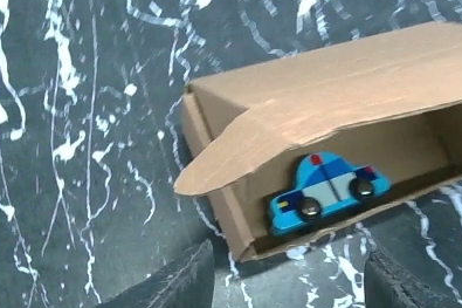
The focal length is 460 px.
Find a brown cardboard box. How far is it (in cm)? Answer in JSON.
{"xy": [387, 100], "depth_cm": 16.1}
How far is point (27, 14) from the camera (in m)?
0.291
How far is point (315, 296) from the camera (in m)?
0.287
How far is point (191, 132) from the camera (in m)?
0.259
